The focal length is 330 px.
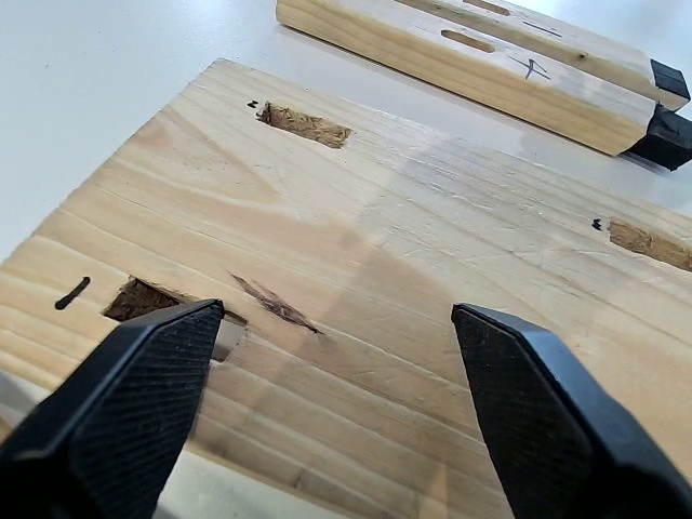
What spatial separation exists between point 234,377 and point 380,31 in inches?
7.83

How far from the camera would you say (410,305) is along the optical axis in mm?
108

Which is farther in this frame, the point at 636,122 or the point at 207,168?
the point at 636,122

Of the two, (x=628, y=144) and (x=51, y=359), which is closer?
(x=51, y=359)

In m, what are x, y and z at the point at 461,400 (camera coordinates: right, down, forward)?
(0.032, 0.033, 0.092)

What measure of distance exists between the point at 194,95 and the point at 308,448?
14.7cm

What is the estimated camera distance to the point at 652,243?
5.12 inches

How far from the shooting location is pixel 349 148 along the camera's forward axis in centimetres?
13.7

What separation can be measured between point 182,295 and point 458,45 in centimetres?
19.3

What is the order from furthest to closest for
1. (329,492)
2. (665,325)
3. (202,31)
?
1. (202,31)
2. (665,325)
3. (329,492)

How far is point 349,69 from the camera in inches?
7.58

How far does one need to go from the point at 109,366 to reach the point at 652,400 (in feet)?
0.470

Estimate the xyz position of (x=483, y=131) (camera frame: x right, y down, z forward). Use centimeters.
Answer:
(7.6, -8.3, 18.0)

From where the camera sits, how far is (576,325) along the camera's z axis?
109mm

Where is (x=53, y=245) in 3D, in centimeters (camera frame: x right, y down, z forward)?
(-8.9, -1.1, 10.0)

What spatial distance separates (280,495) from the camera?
9.0 cm

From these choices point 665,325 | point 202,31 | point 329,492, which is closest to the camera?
point 329,492

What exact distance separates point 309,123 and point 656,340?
0.153 metres

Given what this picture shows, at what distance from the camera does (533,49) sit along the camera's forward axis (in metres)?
0.200

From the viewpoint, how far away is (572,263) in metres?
0.121

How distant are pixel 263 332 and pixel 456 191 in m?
0.093

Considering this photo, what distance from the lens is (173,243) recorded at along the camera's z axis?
0.107 m

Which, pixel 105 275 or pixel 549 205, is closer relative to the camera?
pixel 105 275
